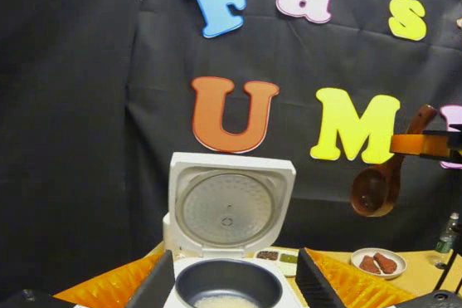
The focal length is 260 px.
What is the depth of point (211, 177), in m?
0.44
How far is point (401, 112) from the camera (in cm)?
87.4
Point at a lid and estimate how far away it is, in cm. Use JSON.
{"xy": [231, 191], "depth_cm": 45.9}
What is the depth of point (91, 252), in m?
0.73
